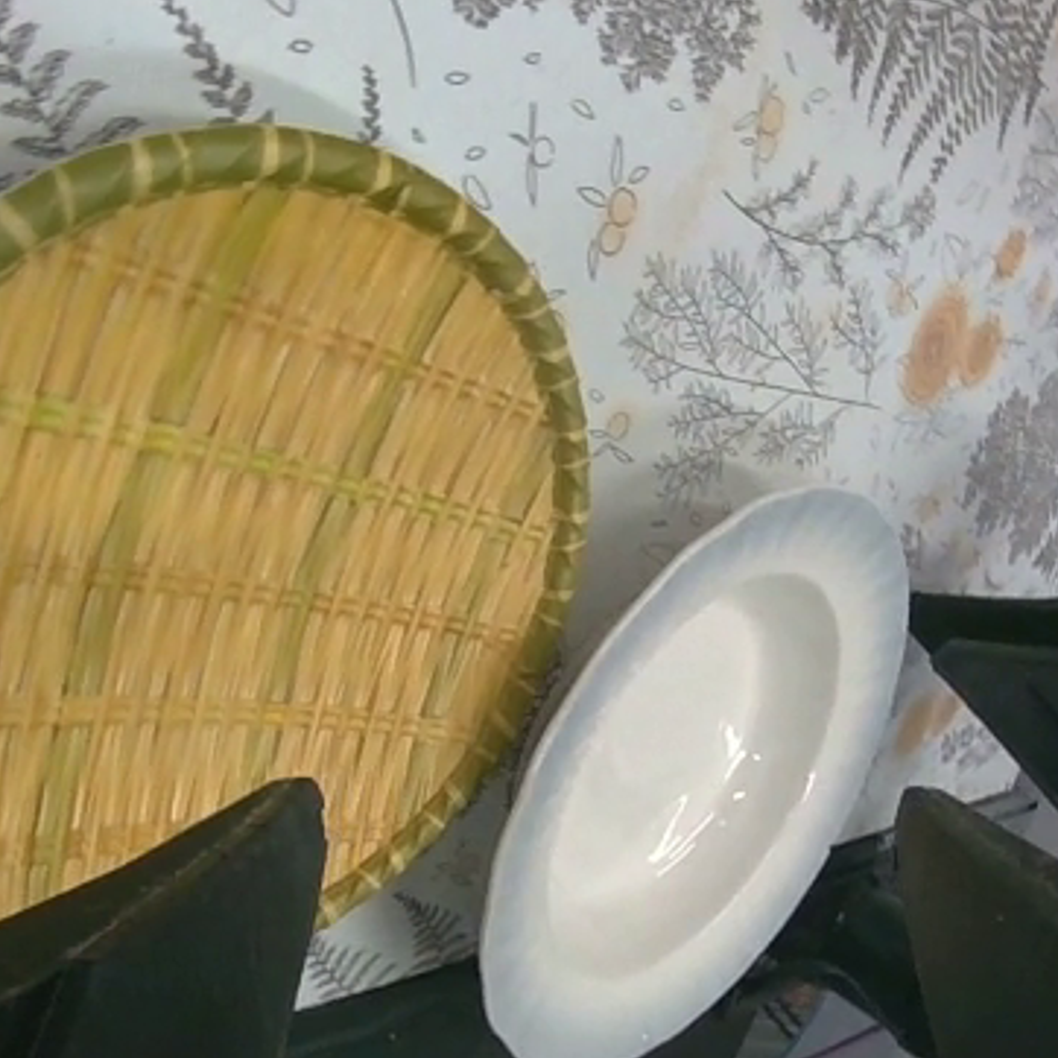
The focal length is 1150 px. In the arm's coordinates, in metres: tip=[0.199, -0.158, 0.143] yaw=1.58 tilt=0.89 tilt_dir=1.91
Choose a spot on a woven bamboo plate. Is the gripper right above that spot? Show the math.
Woven bamboo plate: at (176, 498)
Spot straight below the gripper: (129, 527)
Offset right in the image ≈ 0.010 m
Offset up in the image ≈ 0.002 m
Image right, in the arm's axes = (cos(yaw), sin(yaw)) = (cos(1.58), sin(1.58)) = (-0.009, 1.000)
Image up, in the arm's axes = (-sin(yaw), cos(yaw)) = (-1.000, -0.009)
Move = offset right · image right + offset up · image up = 0.010 · (-0.009, 1.000) + 0.002 · (-1.000, -0.009) = (-0.002, 0.010) m
Target = tip + move = (0.199, -0.158) + (-0.002, 0.010) = (0.197, -0.148) m
Distance to move = √((-0.002)² + 0.010²) = 0.010 m
Lined up (within 0.02 m)? 0.010 < 0.02, so yes
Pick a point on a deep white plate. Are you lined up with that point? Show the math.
Deep white plate: at (694, 775)
Spot straight below the gripper: (129, 527)
Offset right in the image ≈ 0.176 m
Offset up in the image ≈ -0.175 m
Image right, in the arm's axes = (cos(yaw), sin(yaw)) = (cos(1.58), sin(1.58)) = (-0.009, 1.000)
Image up, in the arm's axes = (-sin(yaw), cos(yaw)) = (-1.000, -0.009)
Move = offset right · image right + offset up · image up = 0.176 · (-0.009, 1.000) + (-0.175) · (-1.000, -0.009) = (0.173, 0.178) m
Target = tip + move = (0.199, -0.158) + (0.173, 0.178) = (0.372, 0.020) m
Distance to move = √(0.173² + 0.178²) = 0.248 m
Lined up (within 0.02 m)? 0.248 ≥ 0.02, so no
